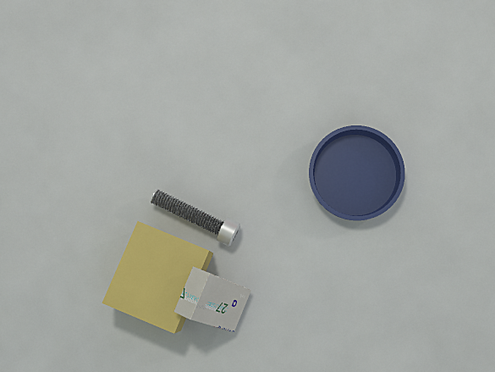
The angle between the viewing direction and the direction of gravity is 9°.
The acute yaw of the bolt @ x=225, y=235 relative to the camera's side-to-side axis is 26°.
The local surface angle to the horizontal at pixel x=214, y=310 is 57°.
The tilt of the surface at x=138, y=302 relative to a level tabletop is 0°.
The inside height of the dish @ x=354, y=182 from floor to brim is 14 millimeters.
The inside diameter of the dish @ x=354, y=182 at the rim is 85 millimeters.
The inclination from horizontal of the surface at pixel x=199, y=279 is 33°.
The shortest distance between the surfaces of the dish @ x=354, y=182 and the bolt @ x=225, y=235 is 77 millimeters.
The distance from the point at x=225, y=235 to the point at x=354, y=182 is 137 millimeters.
